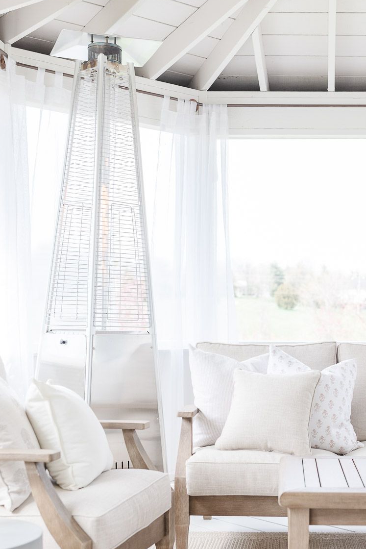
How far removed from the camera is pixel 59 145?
4.46 meters

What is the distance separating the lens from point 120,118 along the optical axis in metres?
4.48

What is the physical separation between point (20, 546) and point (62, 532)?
0.34 m

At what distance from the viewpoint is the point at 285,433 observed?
3371mm

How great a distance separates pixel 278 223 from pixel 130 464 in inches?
99.5

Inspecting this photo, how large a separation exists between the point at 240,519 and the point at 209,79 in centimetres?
289

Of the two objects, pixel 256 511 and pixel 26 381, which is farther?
pixel 26 381

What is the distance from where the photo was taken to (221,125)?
5239mm

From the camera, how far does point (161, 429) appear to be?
4098mm

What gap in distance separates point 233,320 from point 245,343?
29.5 inches

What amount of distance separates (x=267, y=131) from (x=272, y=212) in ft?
1.88

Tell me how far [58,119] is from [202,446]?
2.08 meters

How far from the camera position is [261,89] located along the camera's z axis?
5295 mm

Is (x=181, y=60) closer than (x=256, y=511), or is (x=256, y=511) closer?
(x=256, y=511)

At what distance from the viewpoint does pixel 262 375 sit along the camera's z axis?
11.8ft

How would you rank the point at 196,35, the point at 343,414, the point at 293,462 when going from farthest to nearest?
1. the point at 196,35
2. the point at 343,414
3. the point at 293,462

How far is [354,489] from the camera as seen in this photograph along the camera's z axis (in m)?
2.47

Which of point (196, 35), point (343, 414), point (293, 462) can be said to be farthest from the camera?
point (196, 35)

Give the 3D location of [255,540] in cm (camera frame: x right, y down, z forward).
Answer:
(34, 126, 353)

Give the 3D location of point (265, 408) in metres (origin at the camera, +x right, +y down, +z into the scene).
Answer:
(0.38, 0.61, 3.44)

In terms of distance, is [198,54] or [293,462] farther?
[198,54]

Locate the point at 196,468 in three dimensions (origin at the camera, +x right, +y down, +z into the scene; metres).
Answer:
(0.06, 0.84, 3.24)

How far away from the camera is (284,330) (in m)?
5.39
